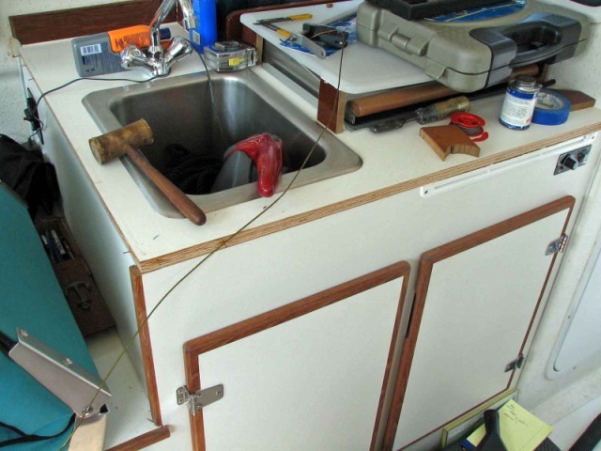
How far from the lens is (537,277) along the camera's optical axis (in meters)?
1.36

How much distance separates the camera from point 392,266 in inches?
41.6

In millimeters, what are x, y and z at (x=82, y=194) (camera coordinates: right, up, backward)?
(-414, 60, -1096)

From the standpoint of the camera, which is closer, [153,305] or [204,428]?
[153,305]

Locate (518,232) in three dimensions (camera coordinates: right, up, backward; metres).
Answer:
(0.46, -0.01, -1.21)

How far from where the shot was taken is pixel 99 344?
3.67 ft

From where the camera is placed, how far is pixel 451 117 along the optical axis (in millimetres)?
1125

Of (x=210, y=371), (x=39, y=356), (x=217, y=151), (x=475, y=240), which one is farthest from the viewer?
(x=217, y=151)

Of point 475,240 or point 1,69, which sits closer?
point 475,240

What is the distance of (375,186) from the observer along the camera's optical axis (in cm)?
94

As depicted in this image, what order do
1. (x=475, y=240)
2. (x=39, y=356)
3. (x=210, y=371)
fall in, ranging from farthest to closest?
(x=475, y=240) → (x=210, y=371) → (x=39, y=356)

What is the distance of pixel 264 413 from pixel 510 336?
70 centimetres

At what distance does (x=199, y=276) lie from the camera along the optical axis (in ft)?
2.73

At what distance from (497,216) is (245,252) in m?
0.57

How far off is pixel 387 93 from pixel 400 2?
16cm

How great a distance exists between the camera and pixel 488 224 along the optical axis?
1165 millimetres

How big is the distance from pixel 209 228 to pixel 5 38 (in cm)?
98

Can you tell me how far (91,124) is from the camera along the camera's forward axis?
3.51 ft

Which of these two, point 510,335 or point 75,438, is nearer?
point 75,438

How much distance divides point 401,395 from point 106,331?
2.16 ft

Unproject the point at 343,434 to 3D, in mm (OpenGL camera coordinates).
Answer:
(94, -460, -1273)

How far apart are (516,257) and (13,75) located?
4.34 ft

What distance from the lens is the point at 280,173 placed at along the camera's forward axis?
938 millimetres
